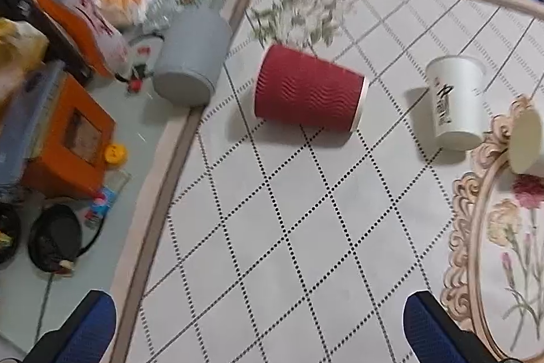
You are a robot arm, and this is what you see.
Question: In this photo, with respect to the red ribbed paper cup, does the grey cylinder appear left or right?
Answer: left

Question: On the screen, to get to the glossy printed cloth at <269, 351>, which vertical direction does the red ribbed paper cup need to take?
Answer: down

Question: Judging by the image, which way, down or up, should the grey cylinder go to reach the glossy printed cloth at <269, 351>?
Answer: down

